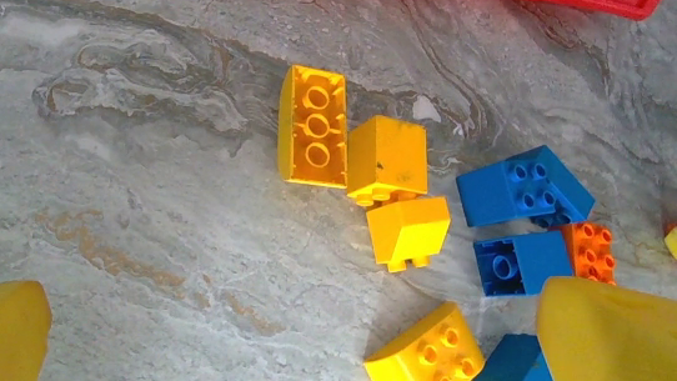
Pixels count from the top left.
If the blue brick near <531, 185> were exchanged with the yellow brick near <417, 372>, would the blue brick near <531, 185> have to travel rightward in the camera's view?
no
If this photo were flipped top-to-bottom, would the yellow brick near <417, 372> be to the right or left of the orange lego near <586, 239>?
left
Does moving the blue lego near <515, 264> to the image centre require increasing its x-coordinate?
no
